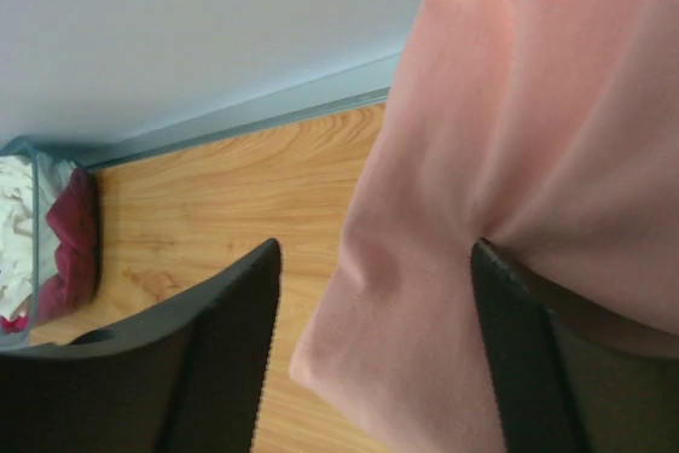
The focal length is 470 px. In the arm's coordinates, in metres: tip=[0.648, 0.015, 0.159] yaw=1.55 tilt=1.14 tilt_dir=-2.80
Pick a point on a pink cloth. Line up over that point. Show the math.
Pink cloth: at (578, 120)
Going straight down, the gripper lands at: (381, 249)
Offset right in the picture: about 0.061 m
Offset up in the picture: about 0.032 m
Picture right, in the arm's axes = (cos(yaw), sin(yaw)) = (cos(1.55), sin(1.55)) = (0.021, 1.000)
Picture up, in the arm's axes = (-sin(yaw), cos(yaw)) = (-1.000, 0.021)
Move = offset right * picture right + offset up * picture up = 0.061 * (0.021, 1.000) + 0.032 * (-1.000, 0.021) = (-0.031, 0.062) m
Target = tip + move = (0.648, 0.015) + (-0.031, 0.062) = (0.617, 0.077) m
Length of the move = sqrt((-0.031)^2 + 0.062^2) = 0.069 m
Lined up already (within 0.02 m)? 0.069 >= 0.02, so no
